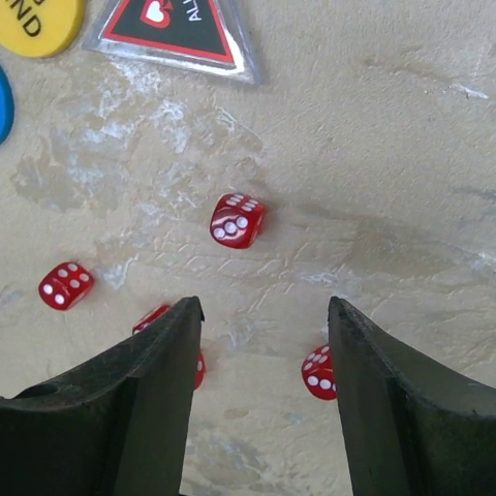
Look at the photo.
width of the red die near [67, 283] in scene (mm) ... 23
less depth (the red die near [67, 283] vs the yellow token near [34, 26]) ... yellow token
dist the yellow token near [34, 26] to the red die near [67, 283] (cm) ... 11
